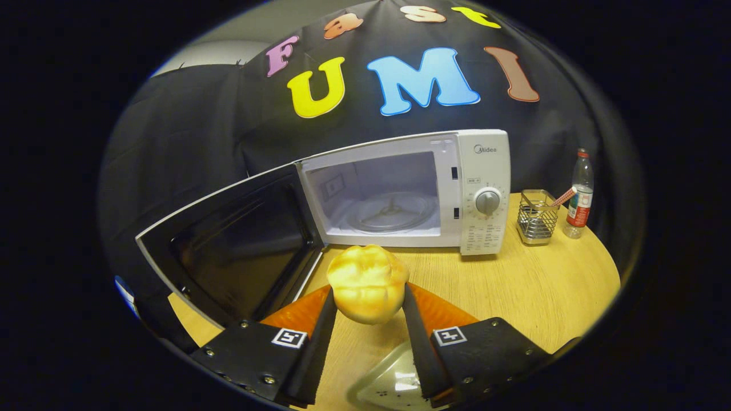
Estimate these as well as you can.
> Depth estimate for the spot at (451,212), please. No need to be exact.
298 mm
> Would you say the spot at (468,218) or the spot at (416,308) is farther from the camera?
the spot at (468,218)
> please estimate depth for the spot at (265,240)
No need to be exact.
245 mm
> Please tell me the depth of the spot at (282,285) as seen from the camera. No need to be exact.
247 mm
